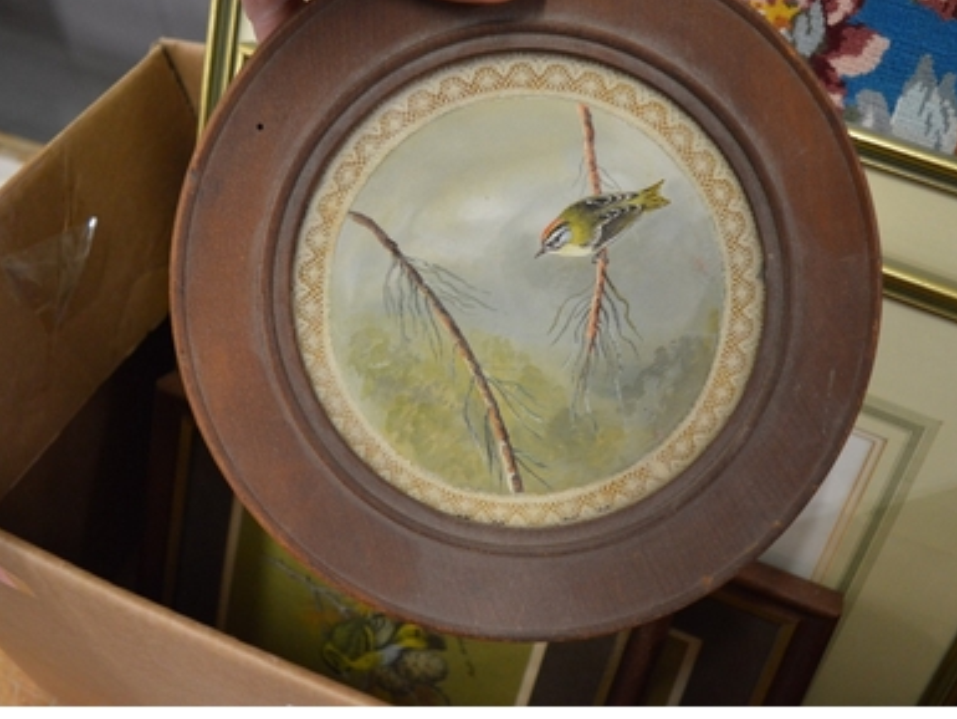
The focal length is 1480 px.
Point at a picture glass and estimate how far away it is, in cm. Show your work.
Pixel: (528, 292)
Edge pixels: (488, 58), (572, 521)
Size in pixels = √((572 - 488)² + (521 - 58)²) = 471 px
Real size ≈ 14.0 cm
Distance = focal length × real size / size in pixels = 1480 × 14.0 / 471 = 44.0 cm
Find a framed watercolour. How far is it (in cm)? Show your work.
Pixel: (515, 322)
Edge pixels: (182, 366), (873, 222)
Size in pixels = √((873 - 182)² + (366 - 222)²) = 706 px
Real size ≈ 21.0 cm
Distance = focal length × real size / size in pixels = 1480 × 21.0 / 706 = 44.0 cm
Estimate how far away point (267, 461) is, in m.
0.45
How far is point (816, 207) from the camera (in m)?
0.42
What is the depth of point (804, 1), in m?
0.55
